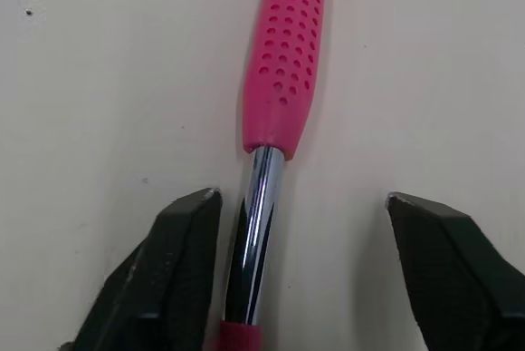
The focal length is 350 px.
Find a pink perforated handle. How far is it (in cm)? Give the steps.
Location: (281, 77)
Edges: (253, 47), (318, 59)
Apparent span = sqrt((318 - 253)**2 + (59 - 47)**2) = 66 px
Physical span ~ 2.1 cm
Distance = focal length * physical span / apparent span = 350 * 2.1 / 66 = 11.1 cm
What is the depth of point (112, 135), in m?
0.107
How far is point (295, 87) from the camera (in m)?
0.104
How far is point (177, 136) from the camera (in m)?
0.107
